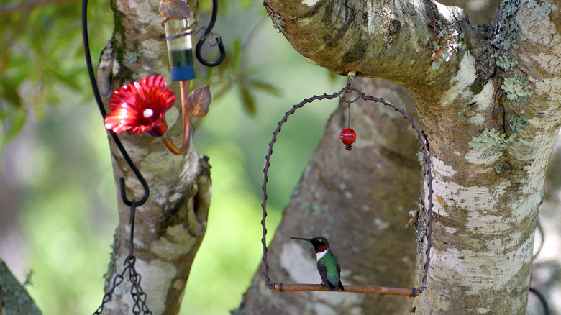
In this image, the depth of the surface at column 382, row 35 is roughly 66.3 centimetres.
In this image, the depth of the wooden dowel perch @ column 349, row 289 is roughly 71.8 centimetres.
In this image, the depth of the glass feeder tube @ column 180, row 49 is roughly 72.9 centimetres.
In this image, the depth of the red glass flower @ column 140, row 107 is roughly 70.0 centimetres.
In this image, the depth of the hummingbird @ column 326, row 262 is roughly 76.8 centimetres.
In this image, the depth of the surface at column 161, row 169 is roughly 90.6 centimetres.
